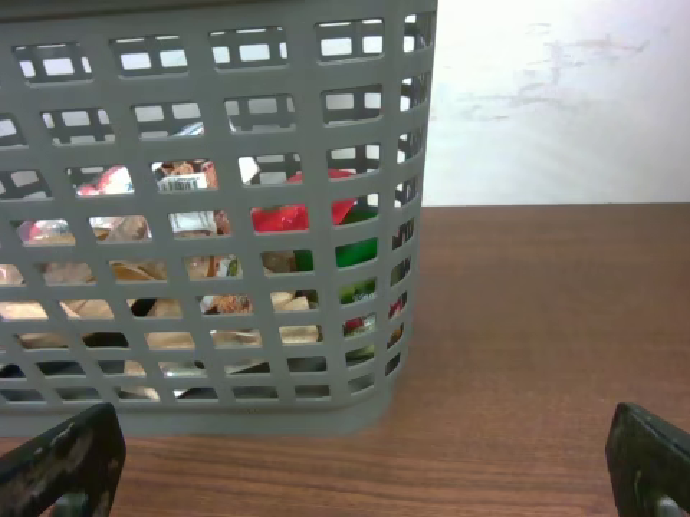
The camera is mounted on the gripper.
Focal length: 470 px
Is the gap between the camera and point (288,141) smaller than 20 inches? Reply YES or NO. YES
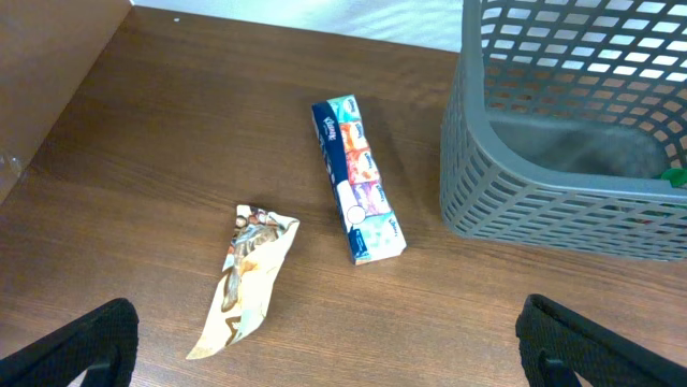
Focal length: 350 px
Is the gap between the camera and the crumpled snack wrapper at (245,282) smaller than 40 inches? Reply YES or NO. YES
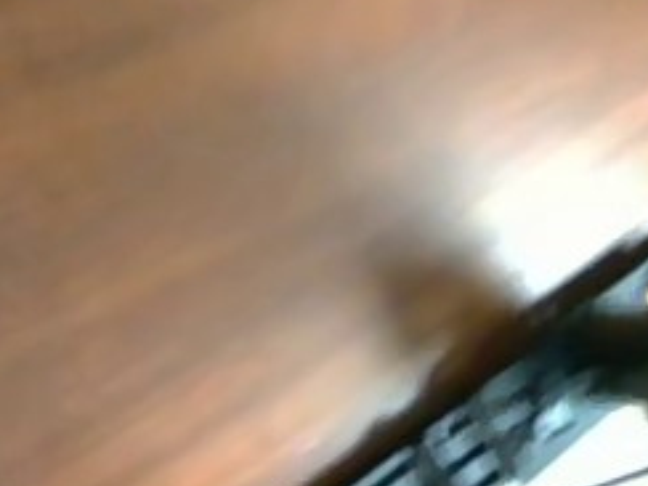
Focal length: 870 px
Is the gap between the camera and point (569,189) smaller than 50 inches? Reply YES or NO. YES
